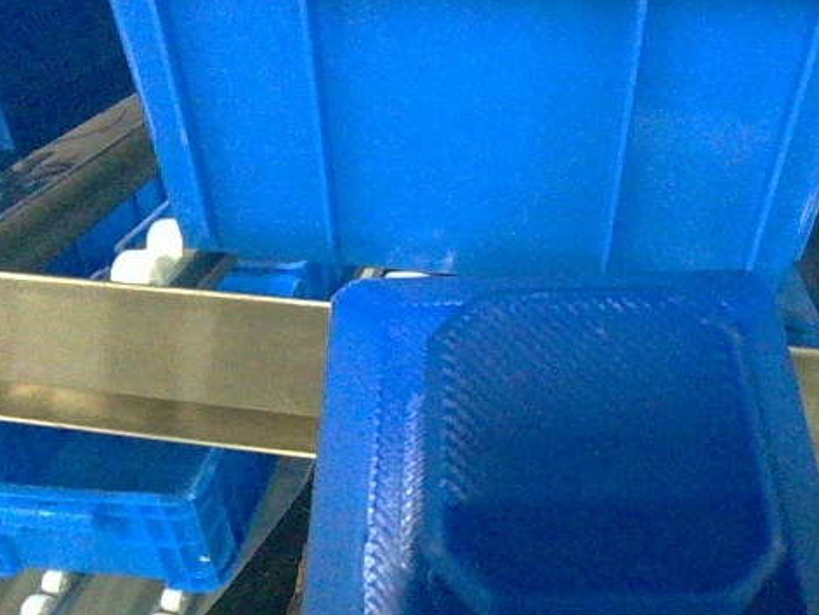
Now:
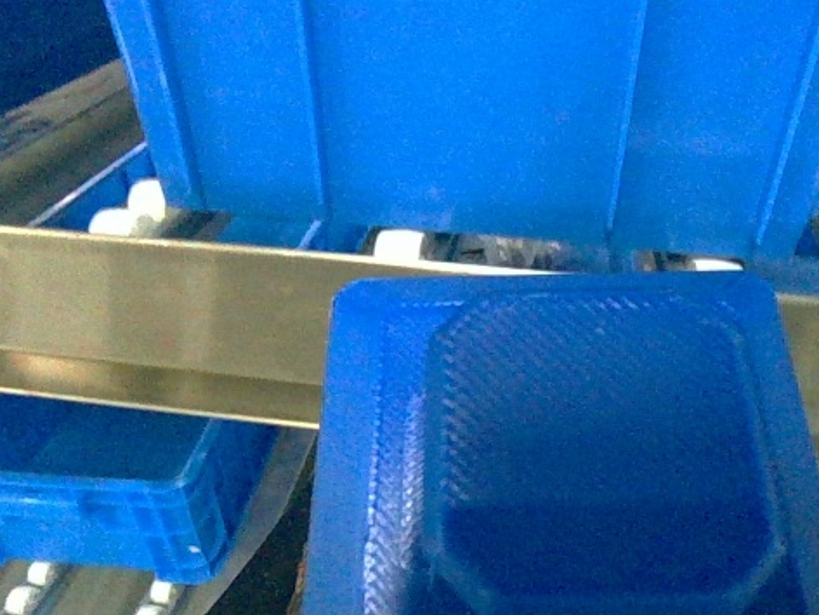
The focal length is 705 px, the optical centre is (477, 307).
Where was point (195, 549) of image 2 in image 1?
[204, 559]
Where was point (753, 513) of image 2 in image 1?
on the gripper
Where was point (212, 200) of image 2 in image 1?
[226, 241]
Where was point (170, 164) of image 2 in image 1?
[188, 206]
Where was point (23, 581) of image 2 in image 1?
[37, 589]
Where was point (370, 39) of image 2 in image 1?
[377, 96]
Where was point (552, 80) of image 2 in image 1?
[549, 135]
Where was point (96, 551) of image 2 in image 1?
[108, 561]
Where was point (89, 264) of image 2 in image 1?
[113, 306]
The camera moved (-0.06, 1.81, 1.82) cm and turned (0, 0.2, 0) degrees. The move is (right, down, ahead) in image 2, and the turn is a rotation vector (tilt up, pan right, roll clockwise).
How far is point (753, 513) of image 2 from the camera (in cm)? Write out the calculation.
Match in image 1: it moves with the camera, so can't triangulate
Depth ≈ 6.2 cm
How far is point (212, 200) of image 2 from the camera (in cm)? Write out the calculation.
Match in image 1: (226, 241)
Lens distortion: small
Without the rotation = (226, 241) rotated by (0, -0.2, 0) degrees = (223, 241)
Shift in y = 241 − 200 = 41 px
Pixels from centre = 241 − 307 = -66 px
Depth = (focal length × move down − pixels from centre × move ahead) ÷ shift = (705 × 1.81 − (-66) × 1.82) ÷ 41 = (1276.05 − (-120.12)) ÷ 41 = 1396.17 ÷ 41 = 34.1 cm
